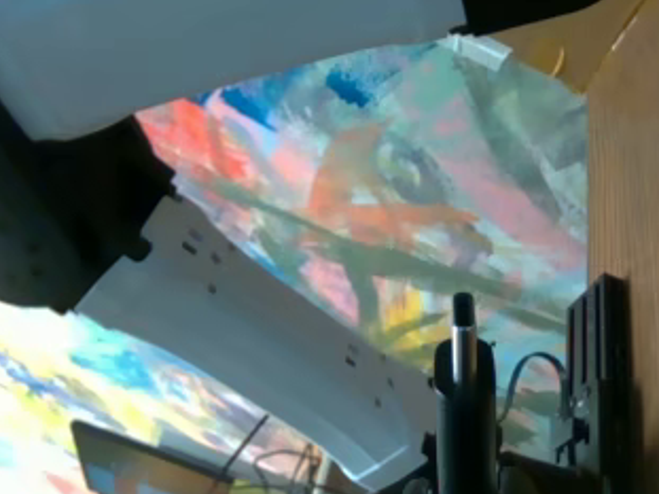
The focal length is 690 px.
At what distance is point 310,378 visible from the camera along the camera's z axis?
359 mm

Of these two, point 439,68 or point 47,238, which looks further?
point 439,68

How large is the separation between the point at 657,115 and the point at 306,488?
4.326 feet

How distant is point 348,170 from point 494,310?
0.386 m

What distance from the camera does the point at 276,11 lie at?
0.791 feet

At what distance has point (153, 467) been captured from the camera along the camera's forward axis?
1656 mm

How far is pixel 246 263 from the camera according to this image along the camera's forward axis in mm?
358

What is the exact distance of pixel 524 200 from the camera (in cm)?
99.9

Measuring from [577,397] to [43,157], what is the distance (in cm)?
38.9

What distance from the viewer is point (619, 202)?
0.606 metres

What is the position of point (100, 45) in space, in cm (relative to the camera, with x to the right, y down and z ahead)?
(-7.7, -6.9, 25.8)

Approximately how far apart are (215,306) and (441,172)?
716 millimetres

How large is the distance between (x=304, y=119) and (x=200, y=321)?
0.701 metres

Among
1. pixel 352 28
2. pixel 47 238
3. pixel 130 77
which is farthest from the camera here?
pixel 47 238

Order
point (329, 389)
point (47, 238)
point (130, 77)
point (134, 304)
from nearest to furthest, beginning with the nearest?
point (130, 77), point (47, 238), point (134, 304), point (329, 389)

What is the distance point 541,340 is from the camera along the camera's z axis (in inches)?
48.79

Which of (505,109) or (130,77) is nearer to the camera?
(130,77)

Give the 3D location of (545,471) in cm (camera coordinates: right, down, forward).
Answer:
(14.2, 14.8, 43.0)

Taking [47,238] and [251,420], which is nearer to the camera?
[47,238]

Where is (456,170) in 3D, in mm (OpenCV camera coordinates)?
(187, -111, 994)

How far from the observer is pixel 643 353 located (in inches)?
18.85

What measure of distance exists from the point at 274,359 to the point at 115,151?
0.397ft

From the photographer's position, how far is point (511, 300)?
3.854 ft
